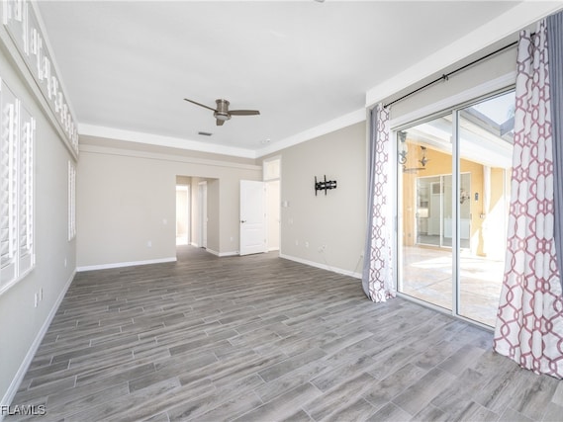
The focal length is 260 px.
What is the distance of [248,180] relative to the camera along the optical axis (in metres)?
7.47

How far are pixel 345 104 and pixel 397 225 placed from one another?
7.33ft

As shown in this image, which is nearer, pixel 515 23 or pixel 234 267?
pixel 515 23

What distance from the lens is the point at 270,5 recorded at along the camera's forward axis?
7.46 feet

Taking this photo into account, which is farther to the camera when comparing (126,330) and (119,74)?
(119,74)

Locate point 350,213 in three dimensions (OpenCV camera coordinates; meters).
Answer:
(1.31, 0.06, 4.74)

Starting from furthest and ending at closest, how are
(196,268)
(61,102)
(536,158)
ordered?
(196,268)
(61,102)
(536,158)

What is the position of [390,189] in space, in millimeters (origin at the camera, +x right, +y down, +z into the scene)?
(1622, -323, 3711)

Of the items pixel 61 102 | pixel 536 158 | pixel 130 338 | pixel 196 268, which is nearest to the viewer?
pixel 536 158

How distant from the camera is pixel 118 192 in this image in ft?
18.9

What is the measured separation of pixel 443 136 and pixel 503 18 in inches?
50.3

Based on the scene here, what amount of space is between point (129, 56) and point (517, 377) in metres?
4.91

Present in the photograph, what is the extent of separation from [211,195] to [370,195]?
5.15 meters

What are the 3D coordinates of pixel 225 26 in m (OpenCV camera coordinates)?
(-0.55, -1.82, 2.55)

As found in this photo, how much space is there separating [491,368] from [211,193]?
7.01 meters

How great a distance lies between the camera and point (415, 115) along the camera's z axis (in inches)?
132

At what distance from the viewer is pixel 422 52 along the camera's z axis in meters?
2.89

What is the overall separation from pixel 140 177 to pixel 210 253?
278 centimetres

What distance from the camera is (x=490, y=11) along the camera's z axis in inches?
89.3

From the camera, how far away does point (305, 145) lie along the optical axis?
5.90 metres

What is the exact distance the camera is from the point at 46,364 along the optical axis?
219 cm

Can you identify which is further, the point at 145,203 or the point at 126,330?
the point at 145,203

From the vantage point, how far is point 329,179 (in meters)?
5.21
